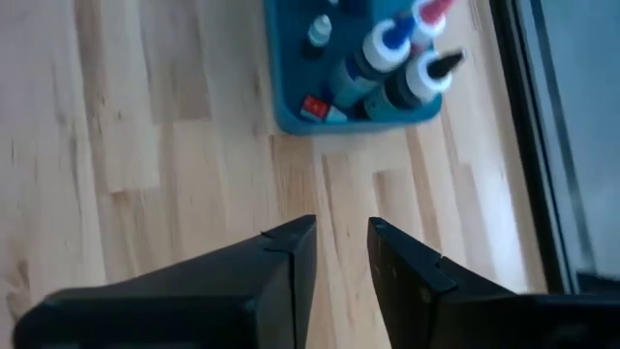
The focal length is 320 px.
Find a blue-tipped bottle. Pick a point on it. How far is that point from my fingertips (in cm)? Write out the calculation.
Where the fingertips would meet: at (346, 229), depth ≈ 10.9 cm
Blue-tipped bottle: at (366, 67), depth ≈ 21.2 cm
Ahead = object depth − fingertip depth = 21.2 − 10.9 = 10.3 cm
Right of the fingertips ≈ 2.4 cm
Down from the fingertips ≈ -9.2 cm
Distance = √(ahead² + right² + down²) = √(10.3² + 2.4² + (-9.2)²) = 14.0 cm
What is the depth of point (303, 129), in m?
0.25
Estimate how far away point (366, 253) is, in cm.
28.1
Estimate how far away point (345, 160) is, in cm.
28.5
